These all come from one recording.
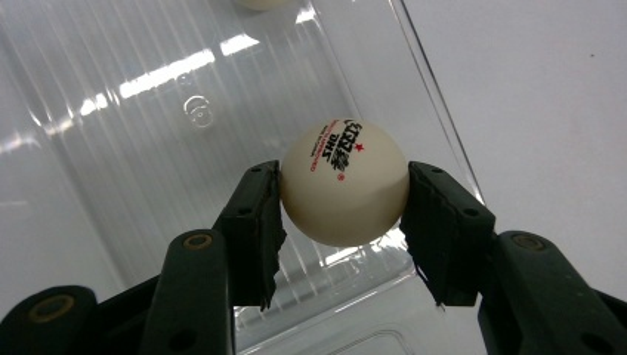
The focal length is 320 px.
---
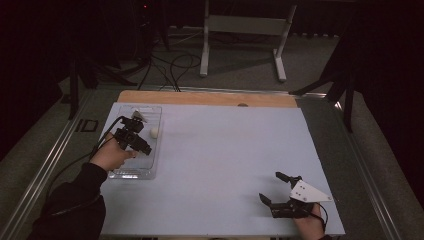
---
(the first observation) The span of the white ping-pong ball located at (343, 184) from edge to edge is 1.5 inches.
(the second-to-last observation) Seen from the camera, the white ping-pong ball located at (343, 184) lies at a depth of 3.4 inches.
